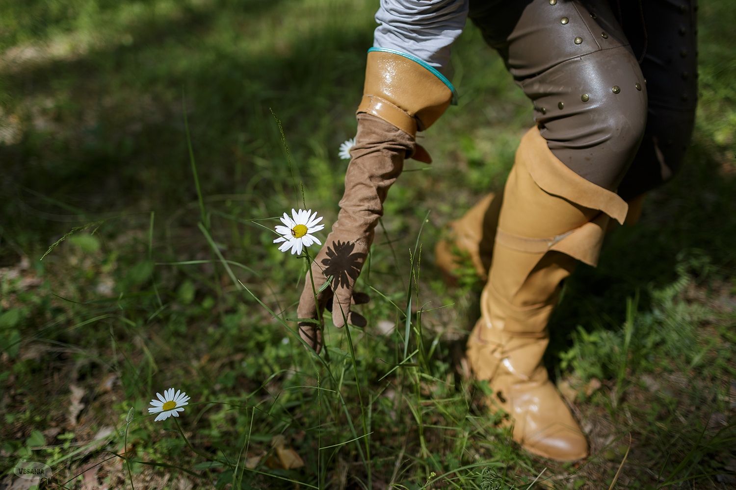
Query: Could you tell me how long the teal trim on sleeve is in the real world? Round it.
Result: 13cm
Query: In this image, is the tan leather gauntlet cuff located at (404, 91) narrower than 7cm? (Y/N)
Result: N
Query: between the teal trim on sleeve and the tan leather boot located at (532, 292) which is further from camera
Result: the tan leather boot
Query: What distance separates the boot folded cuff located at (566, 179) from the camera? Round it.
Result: 78cm
